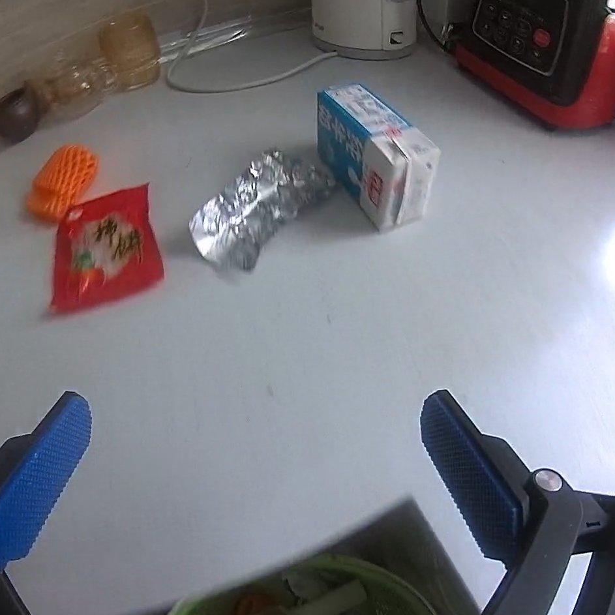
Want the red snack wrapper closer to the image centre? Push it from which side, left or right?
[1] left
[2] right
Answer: 1
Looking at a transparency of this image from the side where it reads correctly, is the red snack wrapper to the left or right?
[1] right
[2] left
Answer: 2
